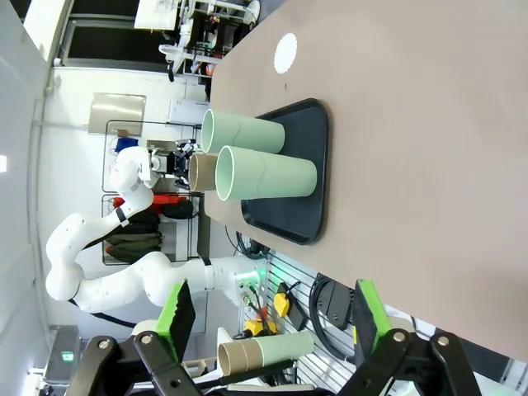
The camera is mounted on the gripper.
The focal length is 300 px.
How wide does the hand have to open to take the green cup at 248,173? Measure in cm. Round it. Maybe 7cm.
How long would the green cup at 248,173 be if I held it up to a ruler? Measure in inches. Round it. Best guess, 7in.
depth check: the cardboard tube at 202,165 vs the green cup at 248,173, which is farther The cardboard tube, I'd say.
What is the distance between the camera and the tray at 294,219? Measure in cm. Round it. About 58cm.
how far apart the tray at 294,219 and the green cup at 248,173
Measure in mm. Somewhere around 173mm.
